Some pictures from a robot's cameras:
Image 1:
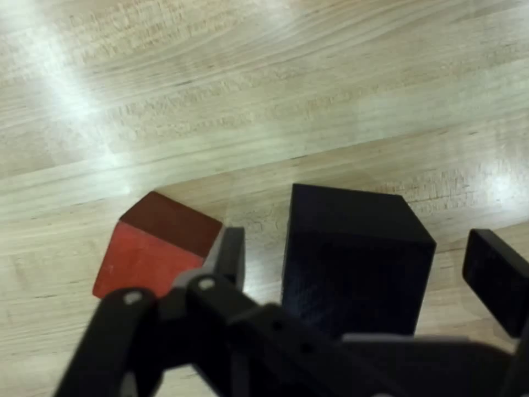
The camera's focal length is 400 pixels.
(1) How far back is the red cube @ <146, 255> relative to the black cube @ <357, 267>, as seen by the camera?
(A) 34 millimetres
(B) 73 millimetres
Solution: A
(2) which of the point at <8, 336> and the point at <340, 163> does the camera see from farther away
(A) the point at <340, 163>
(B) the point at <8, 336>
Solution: B
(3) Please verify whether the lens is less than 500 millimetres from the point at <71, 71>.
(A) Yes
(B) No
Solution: A
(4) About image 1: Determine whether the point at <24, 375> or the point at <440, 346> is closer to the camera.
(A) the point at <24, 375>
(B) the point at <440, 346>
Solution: B
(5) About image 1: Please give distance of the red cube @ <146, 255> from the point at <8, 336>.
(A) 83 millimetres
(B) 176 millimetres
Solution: B
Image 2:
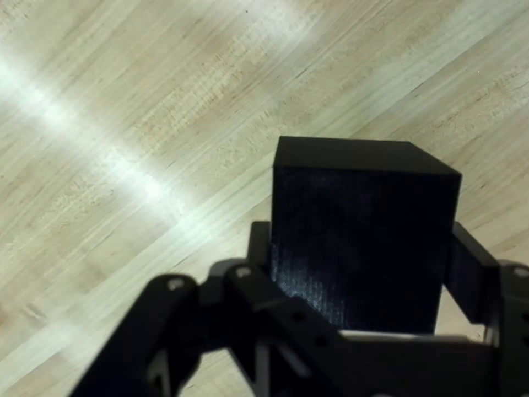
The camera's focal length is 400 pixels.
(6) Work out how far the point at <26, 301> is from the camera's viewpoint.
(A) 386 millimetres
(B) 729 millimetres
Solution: A
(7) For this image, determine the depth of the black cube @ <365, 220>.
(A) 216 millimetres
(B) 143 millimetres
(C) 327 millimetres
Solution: B
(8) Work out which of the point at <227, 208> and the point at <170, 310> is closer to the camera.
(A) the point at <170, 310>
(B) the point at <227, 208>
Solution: A
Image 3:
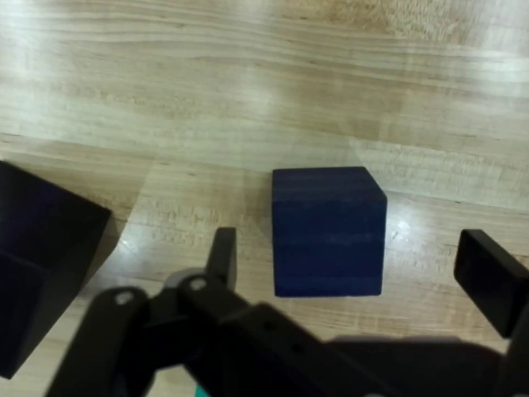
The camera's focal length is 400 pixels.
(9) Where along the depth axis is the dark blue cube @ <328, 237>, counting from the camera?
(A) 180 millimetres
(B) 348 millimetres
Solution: A
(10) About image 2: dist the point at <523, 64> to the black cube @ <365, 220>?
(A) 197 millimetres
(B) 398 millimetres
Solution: A
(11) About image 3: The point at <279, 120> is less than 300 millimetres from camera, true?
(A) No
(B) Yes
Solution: B
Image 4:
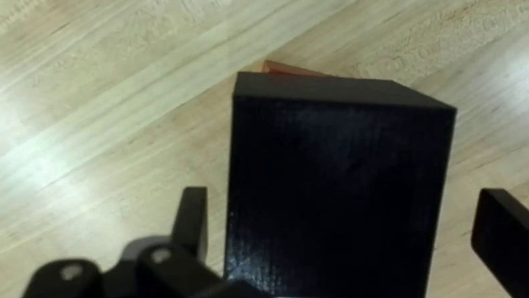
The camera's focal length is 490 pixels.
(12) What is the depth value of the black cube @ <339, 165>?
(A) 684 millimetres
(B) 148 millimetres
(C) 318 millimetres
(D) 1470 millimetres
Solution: B
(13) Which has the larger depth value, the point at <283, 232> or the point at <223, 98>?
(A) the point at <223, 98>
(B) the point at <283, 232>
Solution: A
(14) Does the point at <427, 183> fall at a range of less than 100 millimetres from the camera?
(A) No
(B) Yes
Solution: A
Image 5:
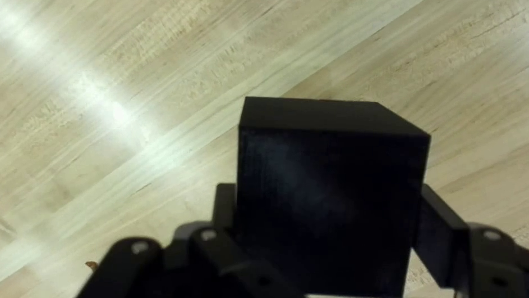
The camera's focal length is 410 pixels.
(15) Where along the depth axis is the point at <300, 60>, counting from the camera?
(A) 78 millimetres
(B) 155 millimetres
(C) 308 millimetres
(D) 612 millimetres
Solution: C
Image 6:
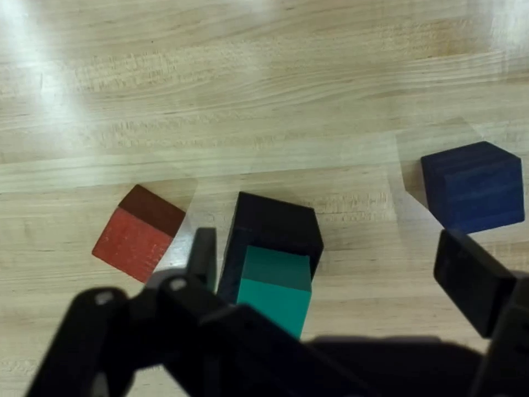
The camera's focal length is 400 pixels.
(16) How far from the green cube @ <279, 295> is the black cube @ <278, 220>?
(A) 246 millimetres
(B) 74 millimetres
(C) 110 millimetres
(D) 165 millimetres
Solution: B
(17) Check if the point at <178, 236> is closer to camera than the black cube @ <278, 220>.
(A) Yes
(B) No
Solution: B
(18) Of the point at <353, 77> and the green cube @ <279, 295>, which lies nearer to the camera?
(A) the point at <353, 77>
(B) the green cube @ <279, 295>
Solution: B
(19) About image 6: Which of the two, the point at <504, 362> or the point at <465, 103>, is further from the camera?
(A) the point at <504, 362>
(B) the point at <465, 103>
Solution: B
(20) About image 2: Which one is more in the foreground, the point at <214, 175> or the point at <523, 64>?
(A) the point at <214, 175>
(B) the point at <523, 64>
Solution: B
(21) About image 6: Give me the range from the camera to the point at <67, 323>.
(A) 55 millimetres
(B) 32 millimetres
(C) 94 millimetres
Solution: C
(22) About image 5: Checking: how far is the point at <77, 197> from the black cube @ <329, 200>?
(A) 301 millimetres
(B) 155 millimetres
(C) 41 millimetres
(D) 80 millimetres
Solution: A
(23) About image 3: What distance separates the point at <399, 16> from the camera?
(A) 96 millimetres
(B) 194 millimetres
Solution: B
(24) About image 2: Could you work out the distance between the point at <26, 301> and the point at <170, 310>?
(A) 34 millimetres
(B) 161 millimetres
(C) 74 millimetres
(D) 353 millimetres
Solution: D
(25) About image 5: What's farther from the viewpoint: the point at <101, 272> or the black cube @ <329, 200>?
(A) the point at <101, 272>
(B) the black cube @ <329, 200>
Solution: B
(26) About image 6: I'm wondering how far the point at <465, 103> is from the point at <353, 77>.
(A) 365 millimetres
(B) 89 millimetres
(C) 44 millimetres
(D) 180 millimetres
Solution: B
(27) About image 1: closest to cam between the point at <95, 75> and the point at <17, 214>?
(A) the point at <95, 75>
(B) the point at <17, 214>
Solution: A
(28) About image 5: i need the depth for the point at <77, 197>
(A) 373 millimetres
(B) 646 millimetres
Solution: A
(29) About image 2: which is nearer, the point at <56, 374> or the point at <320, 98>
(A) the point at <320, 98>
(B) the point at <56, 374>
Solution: A
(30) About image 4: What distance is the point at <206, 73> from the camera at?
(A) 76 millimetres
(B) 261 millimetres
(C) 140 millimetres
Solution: B
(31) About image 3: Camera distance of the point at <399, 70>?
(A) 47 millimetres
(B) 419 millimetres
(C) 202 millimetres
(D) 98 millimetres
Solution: C
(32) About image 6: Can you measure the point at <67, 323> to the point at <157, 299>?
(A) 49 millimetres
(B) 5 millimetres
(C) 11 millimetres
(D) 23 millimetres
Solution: D
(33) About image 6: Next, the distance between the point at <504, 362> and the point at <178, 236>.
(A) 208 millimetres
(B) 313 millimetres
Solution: B
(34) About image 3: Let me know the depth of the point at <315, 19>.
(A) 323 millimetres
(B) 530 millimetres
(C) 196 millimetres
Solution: C
